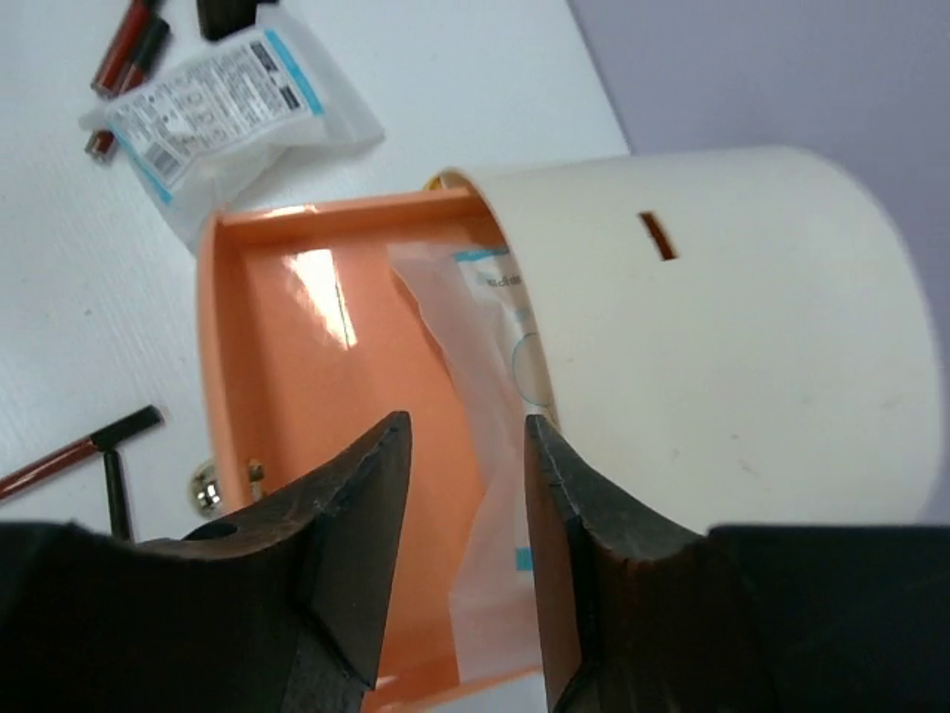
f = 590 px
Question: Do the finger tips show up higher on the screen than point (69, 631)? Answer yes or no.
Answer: Yes.

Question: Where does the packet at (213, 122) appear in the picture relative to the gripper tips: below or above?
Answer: Above.

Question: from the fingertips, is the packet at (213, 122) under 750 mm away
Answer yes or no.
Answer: Yes.

